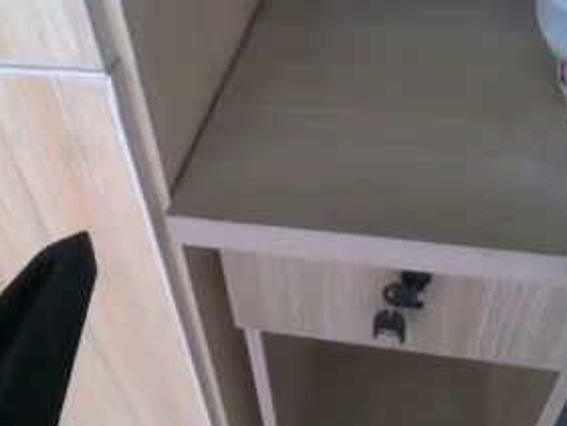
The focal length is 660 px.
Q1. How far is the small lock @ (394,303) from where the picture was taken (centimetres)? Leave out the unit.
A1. 46.6

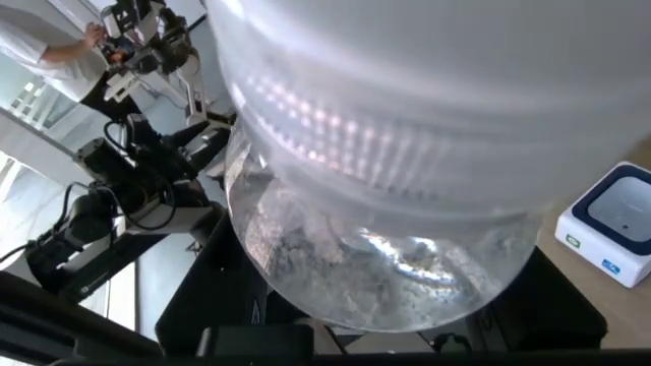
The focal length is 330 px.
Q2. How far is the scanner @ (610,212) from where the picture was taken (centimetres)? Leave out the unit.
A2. 39.9

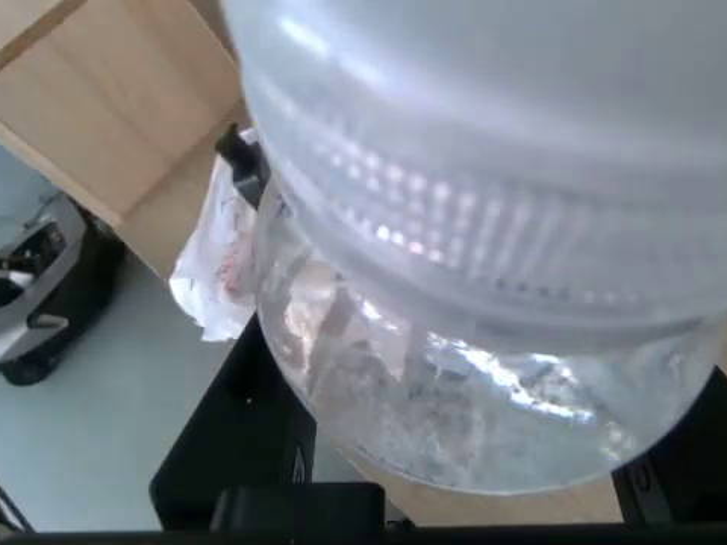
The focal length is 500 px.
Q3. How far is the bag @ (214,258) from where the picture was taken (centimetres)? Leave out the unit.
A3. 59.0

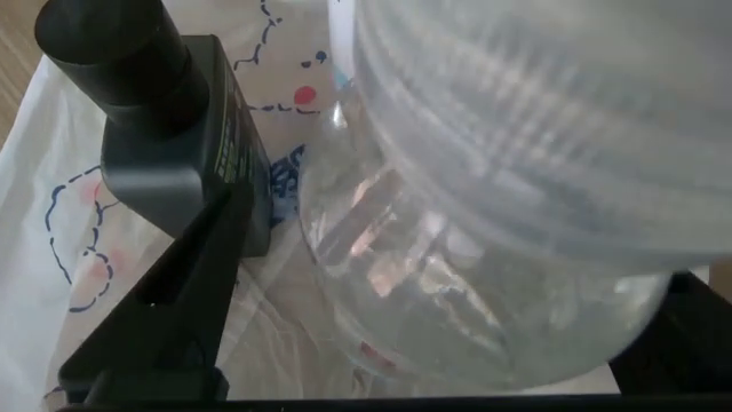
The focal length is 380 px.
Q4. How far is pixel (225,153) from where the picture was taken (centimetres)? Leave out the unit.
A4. 12.8

